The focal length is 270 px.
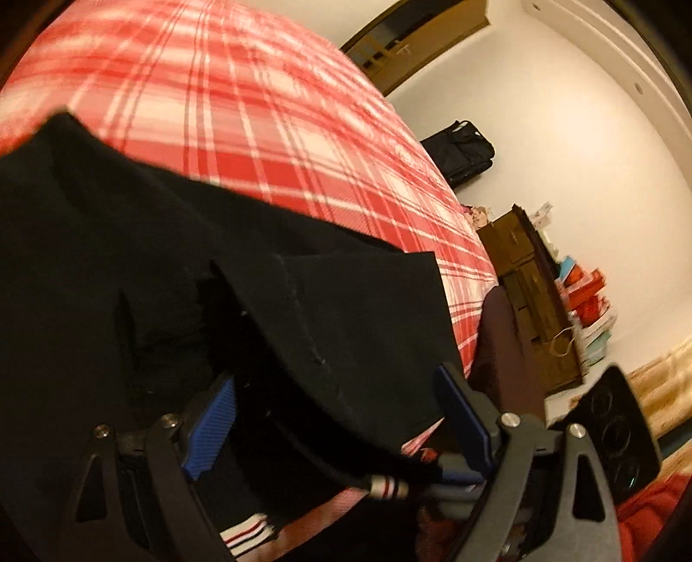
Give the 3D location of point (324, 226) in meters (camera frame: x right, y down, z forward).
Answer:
(-0.010, -0.050, 0.189)

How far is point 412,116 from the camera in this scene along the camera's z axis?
227.1 cm

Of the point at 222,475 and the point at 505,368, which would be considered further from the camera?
the point at 505,368

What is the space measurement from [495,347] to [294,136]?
42.5 centimetres

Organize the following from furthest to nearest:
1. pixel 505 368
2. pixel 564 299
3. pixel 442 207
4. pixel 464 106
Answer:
pixel 464 106
pixel 564 299
pixel 442 207
pixel 505 368

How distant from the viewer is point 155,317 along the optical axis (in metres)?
0.095

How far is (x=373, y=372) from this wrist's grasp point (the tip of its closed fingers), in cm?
4.9

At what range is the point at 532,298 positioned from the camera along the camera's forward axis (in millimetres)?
1304

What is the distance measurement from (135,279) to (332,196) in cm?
18.3

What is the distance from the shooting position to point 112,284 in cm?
8.4

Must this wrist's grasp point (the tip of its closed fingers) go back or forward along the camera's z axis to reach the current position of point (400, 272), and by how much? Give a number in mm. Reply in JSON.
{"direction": "forward", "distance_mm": 87}

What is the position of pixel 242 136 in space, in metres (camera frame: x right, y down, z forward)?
(-0.082, -0.138, 0.190)

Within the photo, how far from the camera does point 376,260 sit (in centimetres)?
19.8

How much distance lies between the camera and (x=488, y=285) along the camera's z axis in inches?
21.87

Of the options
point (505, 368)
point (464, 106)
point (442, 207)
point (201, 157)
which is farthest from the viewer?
point (464, 106)

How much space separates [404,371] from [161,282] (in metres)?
0.171

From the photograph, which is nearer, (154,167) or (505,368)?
(154,167)

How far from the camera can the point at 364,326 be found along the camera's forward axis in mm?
174

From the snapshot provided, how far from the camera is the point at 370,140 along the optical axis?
40.1cm

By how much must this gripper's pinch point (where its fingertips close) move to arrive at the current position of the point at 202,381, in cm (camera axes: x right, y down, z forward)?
(-6.2, 0.4, -2.6)

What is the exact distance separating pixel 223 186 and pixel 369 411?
17.0 cm

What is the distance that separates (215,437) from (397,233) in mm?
273

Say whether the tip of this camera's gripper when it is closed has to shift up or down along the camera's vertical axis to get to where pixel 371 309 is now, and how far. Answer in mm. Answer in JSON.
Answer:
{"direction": "up", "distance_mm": 25}

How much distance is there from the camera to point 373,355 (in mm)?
174

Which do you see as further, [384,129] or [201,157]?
[384,129]

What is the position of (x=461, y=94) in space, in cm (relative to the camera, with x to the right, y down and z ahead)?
(123.4, -200.4, 186.9)

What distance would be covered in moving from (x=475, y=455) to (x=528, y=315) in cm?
170.3
